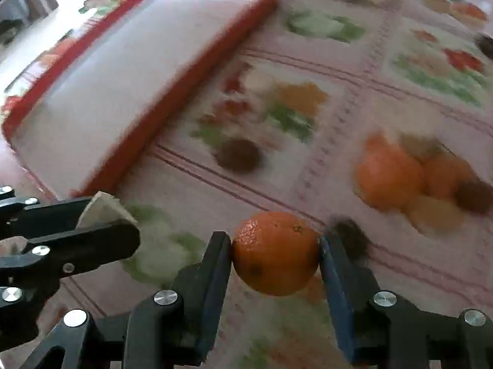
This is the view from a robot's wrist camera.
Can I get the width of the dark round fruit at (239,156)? 24mm
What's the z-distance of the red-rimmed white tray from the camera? 262mm
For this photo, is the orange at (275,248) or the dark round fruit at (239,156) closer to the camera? The orange
